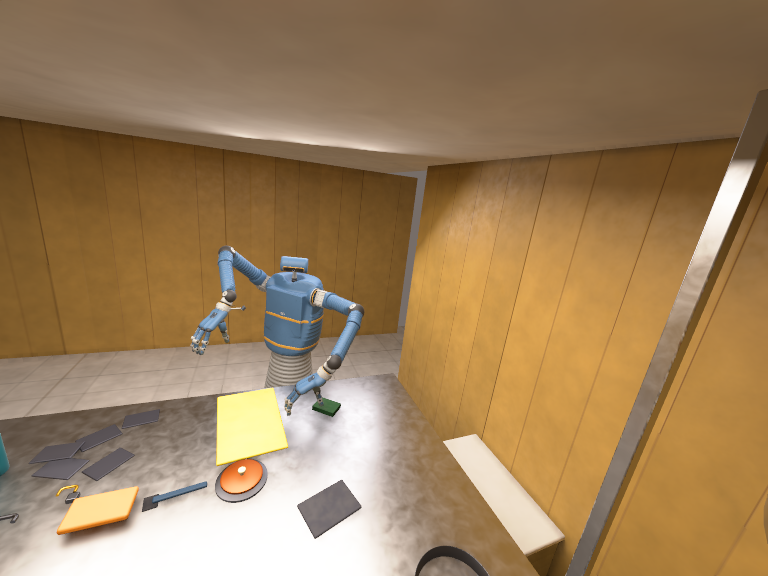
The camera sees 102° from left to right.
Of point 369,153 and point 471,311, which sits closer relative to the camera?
point 471,311

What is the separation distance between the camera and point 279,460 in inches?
58.38

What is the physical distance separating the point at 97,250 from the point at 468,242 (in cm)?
390.2

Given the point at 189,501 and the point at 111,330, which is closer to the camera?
the point at 189,501

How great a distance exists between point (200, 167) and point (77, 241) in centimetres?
148.3

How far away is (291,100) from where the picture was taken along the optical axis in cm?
119.5

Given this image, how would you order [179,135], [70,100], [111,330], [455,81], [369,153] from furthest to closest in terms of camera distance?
[111,330] → [179,135] → [369,153] → [70,100] → [455,81]

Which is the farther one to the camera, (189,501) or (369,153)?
(369,153)

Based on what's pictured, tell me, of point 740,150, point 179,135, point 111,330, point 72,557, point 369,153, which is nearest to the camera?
point 740,150

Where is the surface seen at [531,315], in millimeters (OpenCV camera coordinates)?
(846, 158, 1776)

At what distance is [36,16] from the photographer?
73.2cm

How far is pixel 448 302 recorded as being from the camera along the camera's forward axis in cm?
254.3

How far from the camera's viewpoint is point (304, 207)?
4.020 m

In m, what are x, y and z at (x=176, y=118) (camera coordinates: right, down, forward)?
(-1.266, -1.034, 1.888)

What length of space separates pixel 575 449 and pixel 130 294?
4.480 m

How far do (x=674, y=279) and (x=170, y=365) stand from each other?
4406 millimetres

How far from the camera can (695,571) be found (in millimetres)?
1115

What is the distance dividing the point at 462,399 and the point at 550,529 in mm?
902

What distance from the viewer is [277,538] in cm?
115.5

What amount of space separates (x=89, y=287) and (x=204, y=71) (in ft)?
12.230

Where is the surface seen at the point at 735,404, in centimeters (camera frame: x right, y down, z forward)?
(115.9, 38.4, 102.0)

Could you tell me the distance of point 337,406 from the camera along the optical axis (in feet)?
6.101

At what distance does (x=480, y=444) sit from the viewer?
84.10 inches
